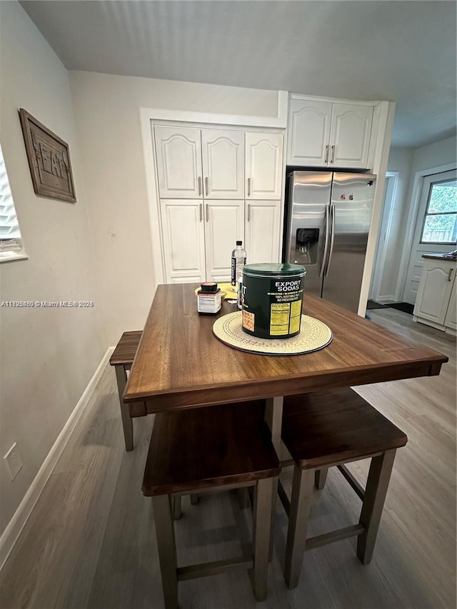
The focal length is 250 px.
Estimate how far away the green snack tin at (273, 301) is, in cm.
71.8
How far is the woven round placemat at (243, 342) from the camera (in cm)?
77.1
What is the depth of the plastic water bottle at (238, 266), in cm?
141.0
